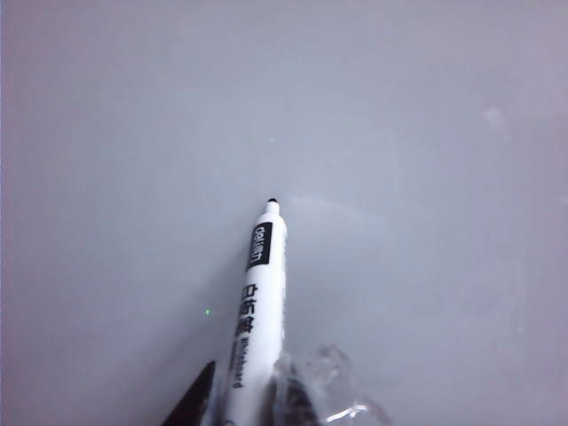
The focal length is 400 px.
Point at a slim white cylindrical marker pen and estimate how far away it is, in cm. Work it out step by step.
Pixel: (259, 332)
Edge pixels: (239, 310), (283, 318)
Span in pixels = √((283 - 239)² + (318 - 310)²) = 45 px
True span ≈ 1.4 cm
Distance from the camera = focal length × true span / span in pixels = 400 × 1.4 / 45 = 12.4 cm
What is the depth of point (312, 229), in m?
0.191
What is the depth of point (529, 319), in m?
0.171
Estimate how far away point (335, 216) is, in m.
0.188
